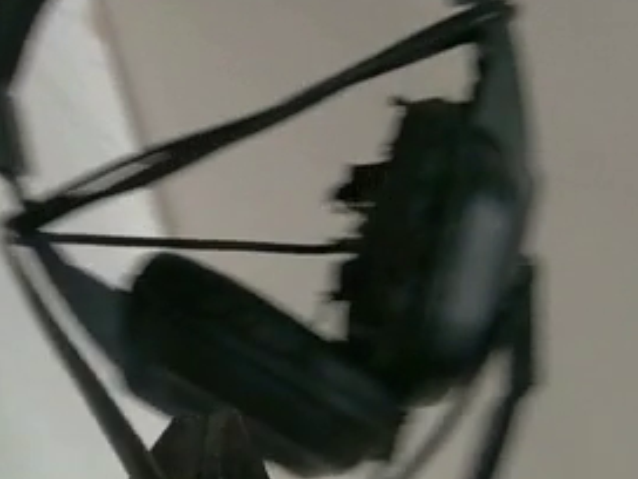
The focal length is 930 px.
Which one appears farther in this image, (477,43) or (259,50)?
(259,50)

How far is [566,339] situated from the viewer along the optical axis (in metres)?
0.607

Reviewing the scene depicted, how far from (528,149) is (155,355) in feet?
0.415

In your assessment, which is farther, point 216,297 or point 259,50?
point 259,50

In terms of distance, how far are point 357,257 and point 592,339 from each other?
0.363 m

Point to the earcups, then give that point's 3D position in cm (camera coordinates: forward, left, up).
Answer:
(249, 355), at (25.5, 1.9, -3.2)

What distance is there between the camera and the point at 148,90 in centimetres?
80.5

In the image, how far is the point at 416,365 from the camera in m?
0.264

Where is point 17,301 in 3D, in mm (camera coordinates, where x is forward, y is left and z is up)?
(681, 227, -47)

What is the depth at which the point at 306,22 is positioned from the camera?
0.710 m

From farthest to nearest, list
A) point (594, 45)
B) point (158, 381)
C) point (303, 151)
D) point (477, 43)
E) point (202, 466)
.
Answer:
point (303, 151), point (594, 45), point (477, 43), point (158, 381), point (202, 466)

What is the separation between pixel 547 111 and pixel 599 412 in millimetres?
193

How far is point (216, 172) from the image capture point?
76.6cm

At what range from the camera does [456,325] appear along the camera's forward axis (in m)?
0.266

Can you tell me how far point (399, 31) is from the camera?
0.664 m

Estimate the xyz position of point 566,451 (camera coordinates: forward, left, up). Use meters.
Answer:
(0.610, -0.161, -0.139)

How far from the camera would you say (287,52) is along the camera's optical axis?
2.365ft

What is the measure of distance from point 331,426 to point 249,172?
0.503m

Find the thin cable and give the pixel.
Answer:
[102,395]
